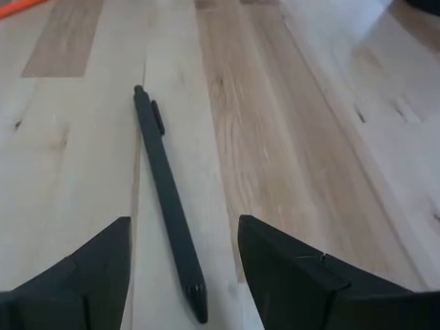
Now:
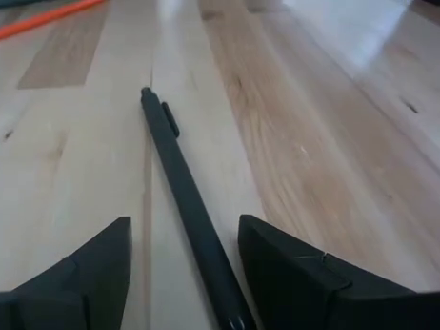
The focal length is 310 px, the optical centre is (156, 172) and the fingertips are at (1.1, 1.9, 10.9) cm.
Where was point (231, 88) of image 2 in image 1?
[214, 87]
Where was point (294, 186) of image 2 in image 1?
[253, 185]
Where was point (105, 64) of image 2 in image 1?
[103, 54]
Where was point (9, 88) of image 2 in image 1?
[14, 75]
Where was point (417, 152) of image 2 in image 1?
[354, 157]
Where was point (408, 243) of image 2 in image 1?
[328, 233]
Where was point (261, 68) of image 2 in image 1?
[242, 67]
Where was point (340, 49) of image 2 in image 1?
[315, 51]
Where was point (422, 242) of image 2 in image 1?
[338, 233]
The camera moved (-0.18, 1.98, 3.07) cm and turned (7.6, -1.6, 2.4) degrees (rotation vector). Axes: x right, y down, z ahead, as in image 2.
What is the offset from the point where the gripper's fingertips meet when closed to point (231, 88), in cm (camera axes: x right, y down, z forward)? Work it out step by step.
In image 1: (214, 87)
Lens distortion: small
Without the rotation = (214, 87) rotated by (-7.6, 1.6, -2.4) degrees = (219, 127)
Parallax in y = 127 - 88 = 39 px
Pixels from centre = 127 - 172 = -45 px
Depth = (focal length · move down - pixels from centre · move ahead) / parallax = (310 · 1.98 - (-45) · 3.07) / 39 = (613.8 - (-138.15)) / 39 = 751.95 / 39 = 19.3 cm
Right of the camera = (x - centre x) · depth / focal length = (231 - 156) · 19.3 / 310 = 4.7 cm
Down from the camera = (y - centre y) · depth / focal length = (88 - 172) · 19.3 / 310 = -5.2 cm
From the fingertips = (right, down, depth) - fingertips = (4.7, -5.2, 19.3) - (1.1, 1.9, 10.9) = (3.6, -7.1, 8.4) cm
Between the fingers? no
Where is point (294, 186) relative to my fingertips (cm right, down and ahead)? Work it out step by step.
In image 1: (253, 185)
Lens distortion: small
Without the rotation = (253, 185) rotated by (-7.6, 1.6, -2.4) degrees = (265, 223)
Parallax in y = 223 - 186 = 37 px
Pixels from centre = 223 - 172 = 51 px
Depth = (focal length · move down - pixels from centre · move ahead) / parallax = (310 · 1.98 - 51 · 3.07) / 37 = (613.8 - 156.57) / 37 = 457.23 / 37 = 12.4 cm
Right of the camera = (x - centre x) · depth / focal length = (294 - 156) · 12.4 / 310 = 5.5 cm
Down from the camera = (y - centre y) · depth / focal length = (186 - 172) · 12.4 / 310 = 0.6 cm
From the fingertips = (right, down, depth) - fingertips = (5.5, 0.6, 12.4) - (1.1, 1.9, 10.9) = (4.4, -1.3, 1.5) cm
Between the fingers? no
